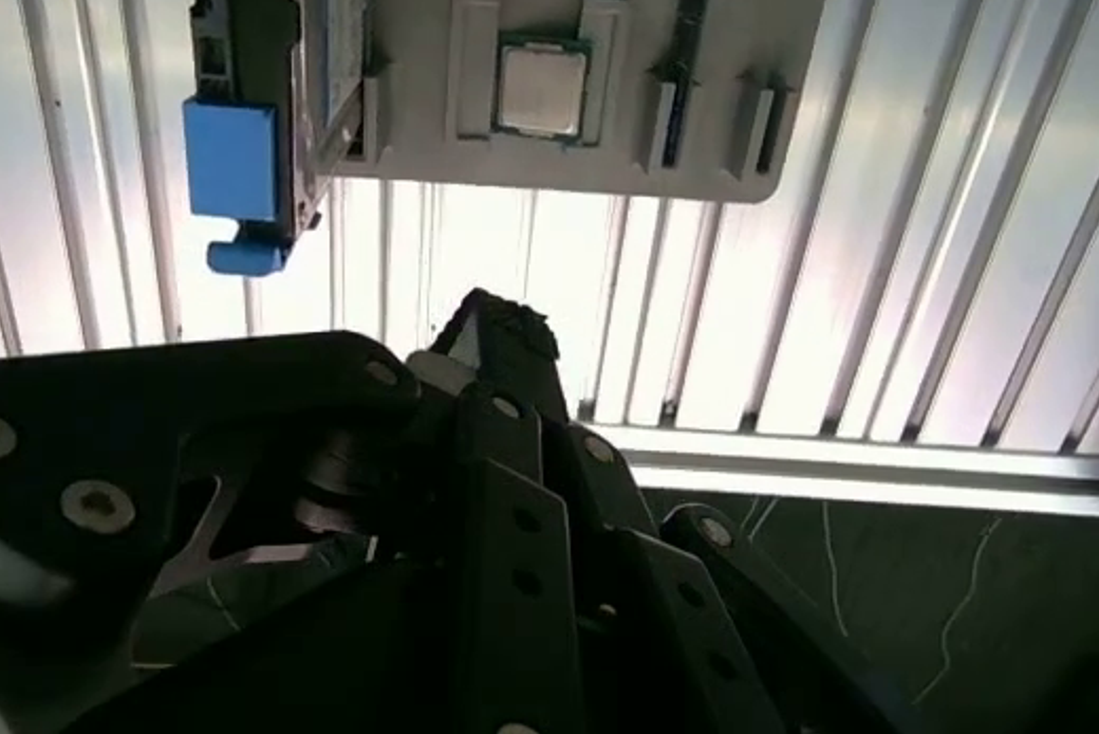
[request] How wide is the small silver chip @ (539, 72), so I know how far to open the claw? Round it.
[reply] I'd put it at 0.03 meters.
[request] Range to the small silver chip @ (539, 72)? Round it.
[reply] 0.32 meters or so.
